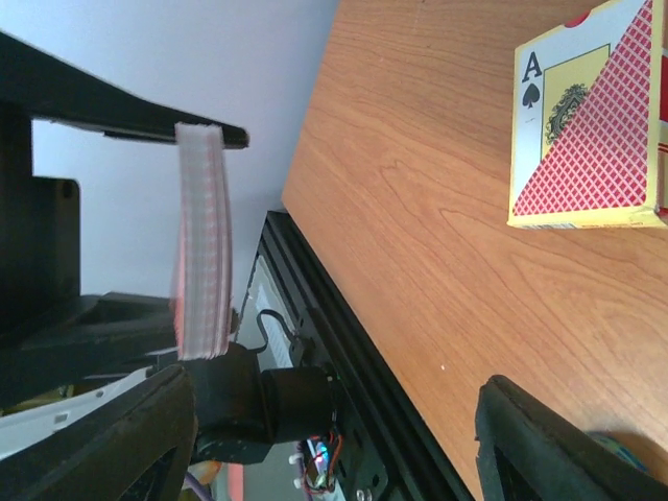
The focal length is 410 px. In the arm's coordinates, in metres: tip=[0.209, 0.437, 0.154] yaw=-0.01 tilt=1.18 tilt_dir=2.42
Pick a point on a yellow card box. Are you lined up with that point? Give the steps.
Yellow card box: pixel (590, 109)
Where the gripper would land if lowered straight down: (655, 371)
Gap right in the image ~ 0.000 m
Gap up in the image ~ 0.107 m
Image right, in the arm's axes = (cos(yaw), sin(yaw)) = (cos(-0.01), sin(-0.01)) = (1.000, -0.010)
Image up, in the arm's axes = (-sin(yaw), cos(yaw)) = (0.010, 1.000)
Move = gap right * image right + gap up * image up = 0.000 * (1.000, -0.010) + 0.107 * (0.010, 1.000) = (0.001, 0.107) m
Goal = tip + move = (0.209, 0.437) + (0.001, 0.107) = (0.210, 0.544) m
Length of the move = sqrt(0.001**2 + 0.107**2) = 0.107 m
Lined up (within 0.02 m)? 0.107 >= 0.02, so no
